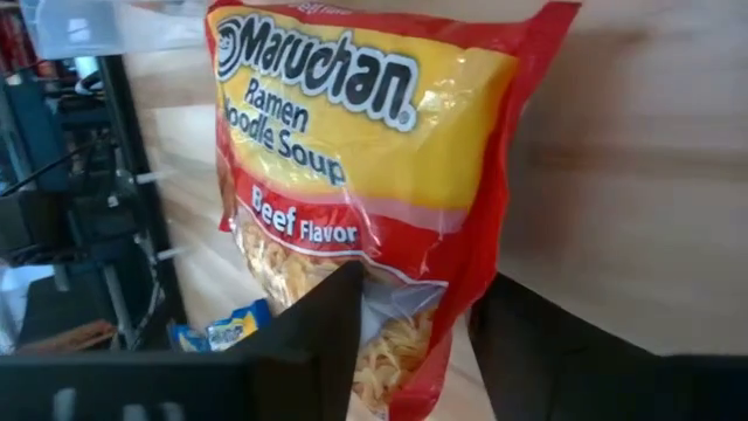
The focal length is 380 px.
Query: Is the packet at (369, 99) to the gripper's left or to its right?
Result: left
Query: In its own camera frame, must the tool tip rise or drop to point straight at the packet at (369, 99)?
Result: up
